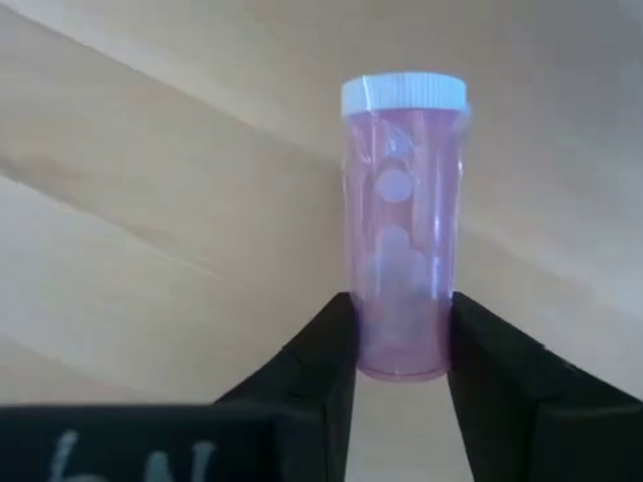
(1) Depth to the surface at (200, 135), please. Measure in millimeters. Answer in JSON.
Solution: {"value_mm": 140}
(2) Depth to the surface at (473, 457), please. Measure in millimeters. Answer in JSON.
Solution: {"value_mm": 82}
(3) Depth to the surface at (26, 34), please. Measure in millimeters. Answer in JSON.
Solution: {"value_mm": 142}
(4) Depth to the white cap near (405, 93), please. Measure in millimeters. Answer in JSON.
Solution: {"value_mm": 83}
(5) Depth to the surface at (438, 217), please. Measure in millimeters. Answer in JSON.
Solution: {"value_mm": 89}
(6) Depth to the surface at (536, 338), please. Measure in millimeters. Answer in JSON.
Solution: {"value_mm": 136}
